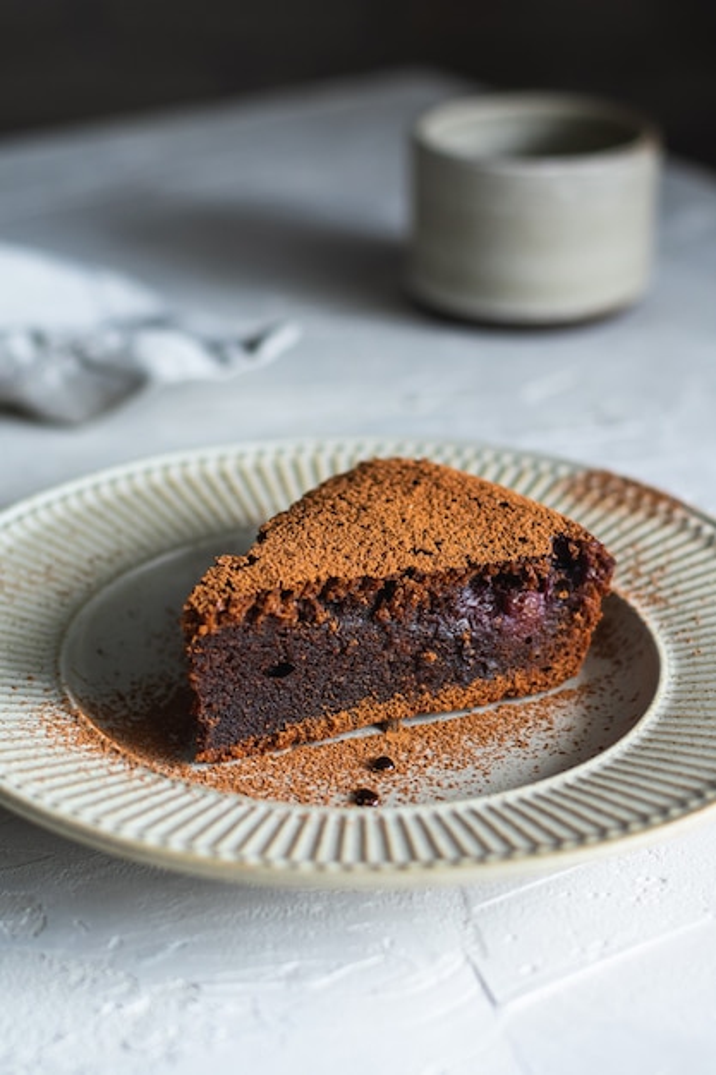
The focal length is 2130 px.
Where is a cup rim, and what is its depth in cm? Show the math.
Position in the image: (534, 107)
Endpoints: (412, 127), (660, 131)
Apparent span = √((660 − 412)² + (131 − 127)²) = 248 px
Actual span ≈ 8.9 cm
Distance = focal length × actual span / apparent span = 2130 × 8.9 / 248 = 76.4 cm
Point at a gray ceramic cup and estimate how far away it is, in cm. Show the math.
Position in the image: (533, 208)
Endpoints: (412, 225), (656, 189)
Apparent span = √((656 − 412)² + (225 − 189)²) = 247 px
Actual span ≈ 8.4 cm
Distance = focal length × actual span / apparent span = 2130 × 8.4 / 247 = 72.4 cm
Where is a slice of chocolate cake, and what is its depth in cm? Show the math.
Position in the image: (387, 607)
Endpoints: (191, 662), (603, 548)
Apparent span = √((603 − 191)² + (662 − 548)²) = 427 px
Actual span ≈ 10.2 cm
Distance = focal length × actual span / apparent span = 2130 × 10.2 / 427 = 50.9 cm
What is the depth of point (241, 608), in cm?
49.1
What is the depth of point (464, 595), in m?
0.512
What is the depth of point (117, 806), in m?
0.435
